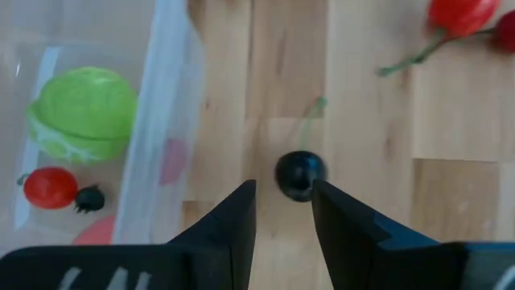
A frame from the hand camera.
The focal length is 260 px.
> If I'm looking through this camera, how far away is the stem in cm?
13.1
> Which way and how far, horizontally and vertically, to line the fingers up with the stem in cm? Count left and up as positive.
-7.2, 5.3
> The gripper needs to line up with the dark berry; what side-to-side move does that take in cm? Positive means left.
-0.7
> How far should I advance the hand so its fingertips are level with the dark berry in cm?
1.5
